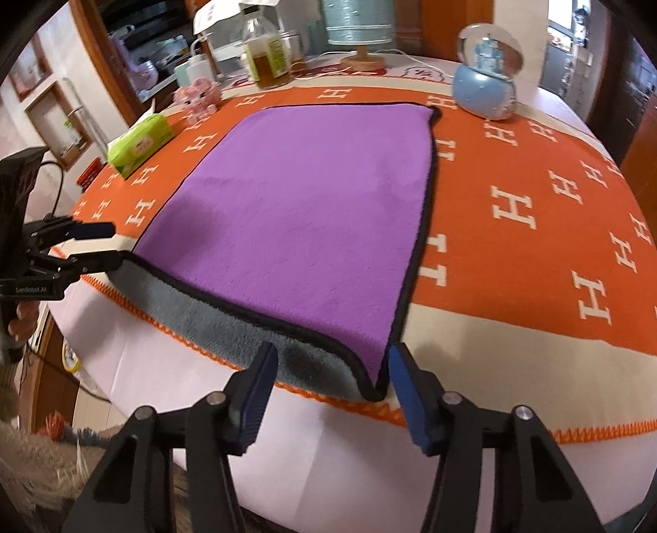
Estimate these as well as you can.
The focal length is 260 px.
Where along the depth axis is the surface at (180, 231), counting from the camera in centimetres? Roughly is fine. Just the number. 23
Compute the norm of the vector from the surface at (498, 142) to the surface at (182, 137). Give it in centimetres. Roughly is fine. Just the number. 51
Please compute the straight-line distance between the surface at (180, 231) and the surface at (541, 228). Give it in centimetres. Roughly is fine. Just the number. 35
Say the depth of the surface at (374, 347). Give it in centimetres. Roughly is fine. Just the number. 15
